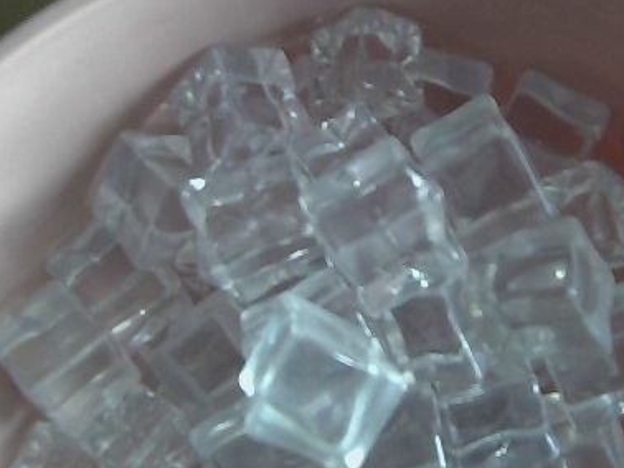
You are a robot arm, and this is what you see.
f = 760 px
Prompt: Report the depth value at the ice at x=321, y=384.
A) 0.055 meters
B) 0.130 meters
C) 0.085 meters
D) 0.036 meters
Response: B

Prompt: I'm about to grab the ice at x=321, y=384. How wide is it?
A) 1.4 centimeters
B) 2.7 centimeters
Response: B

